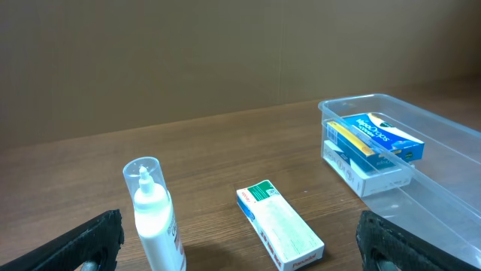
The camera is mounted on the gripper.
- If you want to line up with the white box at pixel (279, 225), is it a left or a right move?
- right
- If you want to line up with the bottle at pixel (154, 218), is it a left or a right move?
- left
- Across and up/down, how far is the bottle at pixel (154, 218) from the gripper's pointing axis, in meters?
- left by 0.069m, down by 0.075m
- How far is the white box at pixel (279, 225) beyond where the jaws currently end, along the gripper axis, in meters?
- about 0.133m
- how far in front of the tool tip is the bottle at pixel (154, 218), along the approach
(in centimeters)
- about 7.7cm
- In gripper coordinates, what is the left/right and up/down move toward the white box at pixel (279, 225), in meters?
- right by 0.045m, down by 0.140m
